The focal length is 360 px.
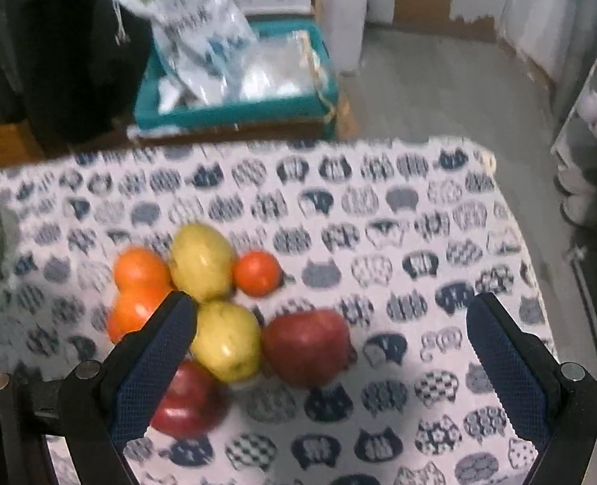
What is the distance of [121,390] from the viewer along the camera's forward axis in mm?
71

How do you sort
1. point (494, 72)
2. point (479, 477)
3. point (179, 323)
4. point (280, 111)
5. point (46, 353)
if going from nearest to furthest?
point (179, 323), point (479, 477), point (46, 353), point (280, 111), point (494, 72)

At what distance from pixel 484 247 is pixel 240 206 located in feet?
0.908

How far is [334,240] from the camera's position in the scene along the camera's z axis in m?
0.384

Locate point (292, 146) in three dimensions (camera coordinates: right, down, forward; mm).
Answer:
(-8, -117, 427)

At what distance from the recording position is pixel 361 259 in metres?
0.370

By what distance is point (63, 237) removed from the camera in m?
0.362

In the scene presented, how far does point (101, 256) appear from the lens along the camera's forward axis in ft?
1.203

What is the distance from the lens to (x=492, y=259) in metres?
0.332

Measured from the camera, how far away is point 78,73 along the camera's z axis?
593 mm

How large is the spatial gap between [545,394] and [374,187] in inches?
14.31

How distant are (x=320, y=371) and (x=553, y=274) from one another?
780 mm

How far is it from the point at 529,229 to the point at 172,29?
95.5 cm

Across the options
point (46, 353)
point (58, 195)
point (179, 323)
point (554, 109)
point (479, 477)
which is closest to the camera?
point (179, 323)

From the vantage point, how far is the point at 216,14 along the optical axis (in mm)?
570

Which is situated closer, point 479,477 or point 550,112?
point 479,477

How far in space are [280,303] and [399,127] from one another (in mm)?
865

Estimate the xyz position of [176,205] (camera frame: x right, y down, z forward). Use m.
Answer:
(-0.146, -0.041, 0.406)

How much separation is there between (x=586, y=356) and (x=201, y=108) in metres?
0.971

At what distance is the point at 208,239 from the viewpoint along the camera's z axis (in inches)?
12.50

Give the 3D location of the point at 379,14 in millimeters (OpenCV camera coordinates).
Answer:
(361, -1050, 1375)

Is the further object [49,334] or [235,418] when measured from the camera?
[49,334]

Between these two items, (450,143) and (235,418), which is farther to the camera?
(450,143)
